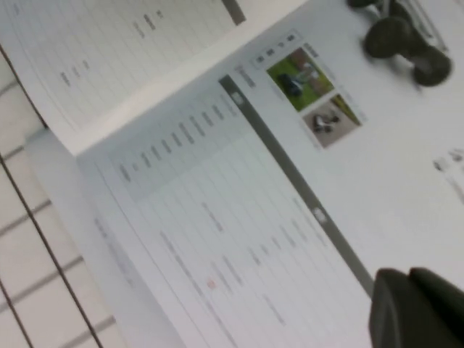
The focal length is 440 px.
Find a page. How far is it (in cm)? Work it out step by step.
Pixel: (243, 271)
Edges: (154, 295), (303, 202)
Apparent size = sqrt((303 - 154)^2 + (295 - 202)^2) = 176 px
Real size ≈ 11.1 cm
Distance = focal length * real size / apparent size = 440 * 11.1 / 176 = 27.8 cm
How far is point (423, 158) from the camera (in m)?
0.27
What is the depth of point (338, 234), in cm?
27.3
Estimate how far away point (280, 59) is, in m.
0.29
